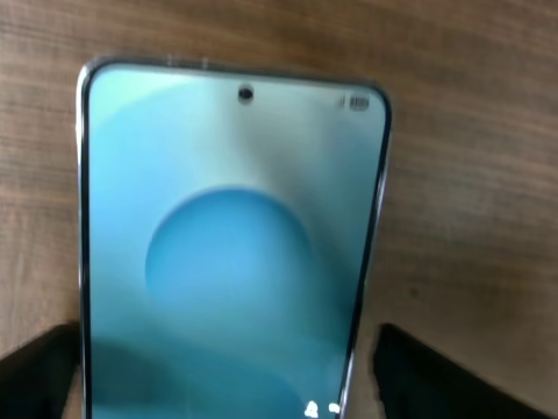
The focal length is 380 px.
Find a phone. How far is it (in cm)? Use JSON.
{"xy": [233, 156], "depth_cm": 8.2}
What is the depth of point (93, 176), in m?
0.080
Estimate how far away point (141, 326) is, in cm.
8.8
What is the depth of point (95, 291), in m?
0.085
